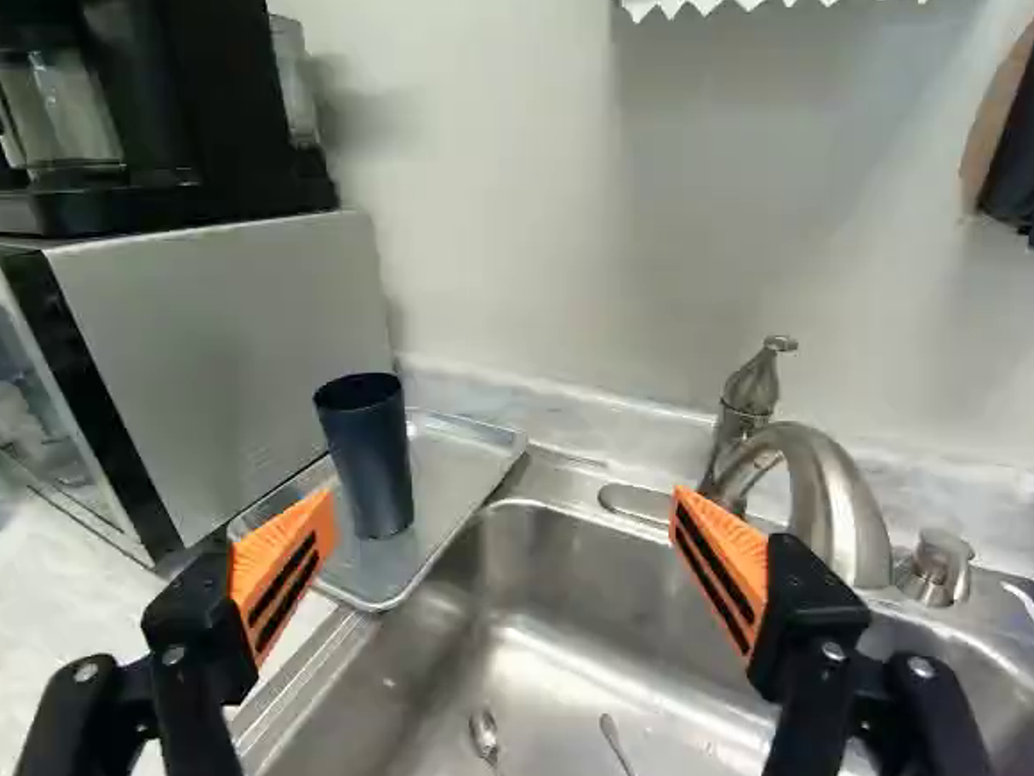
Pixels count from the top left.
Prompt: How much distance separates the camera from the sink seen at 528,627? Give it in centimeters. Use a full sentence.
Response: The estimated depth of the sink seen at 528,627 from the camera is 56.4cm.

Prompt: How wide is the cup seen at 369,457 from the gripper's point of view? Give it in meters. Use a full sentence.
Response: The real-world width of the cup seen at 369,457 is close to 0.072m.

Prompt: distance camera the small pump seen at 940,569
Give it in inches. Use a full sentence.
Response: The z-distance from the camera to the small pump seen at 940,569 is 14.9in.

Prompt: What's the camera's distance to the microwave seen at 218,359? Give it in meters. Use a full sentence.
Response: Seen from the camera, the microwave seen at 218,359 lies at a depth of 0.413m.

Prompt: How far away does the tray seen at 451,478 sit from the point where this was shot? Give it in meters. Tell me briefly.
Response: The tray seen at 451,478 is at a depth of 0.562m.

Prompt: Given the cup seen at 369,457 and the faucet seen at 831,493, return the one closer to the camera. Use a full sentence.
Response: In this photo, of the cup seen at 369,457 and the faucet seen at 831,493, the one closer to the camera is the faucet.

